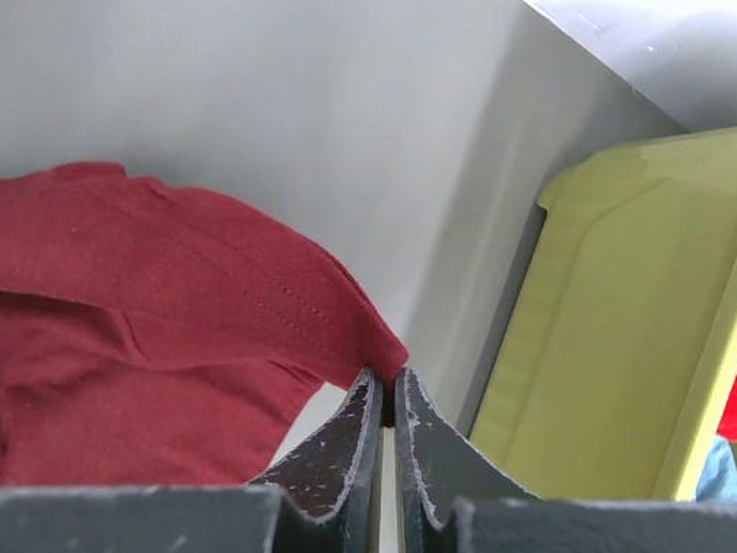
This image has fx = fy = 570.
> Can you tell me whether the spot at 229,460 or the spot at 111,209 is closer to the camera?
The spot at 111,209
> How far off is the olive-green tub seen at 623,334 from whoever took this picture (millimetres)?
260 mm
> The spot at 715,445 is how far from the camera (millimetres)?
412 mm
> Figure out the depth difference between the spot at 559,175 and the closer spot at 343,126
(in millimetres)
58 mm
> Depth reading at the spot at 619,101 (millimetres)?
388 mm
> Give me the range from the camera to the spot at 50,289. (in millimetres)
224 mm
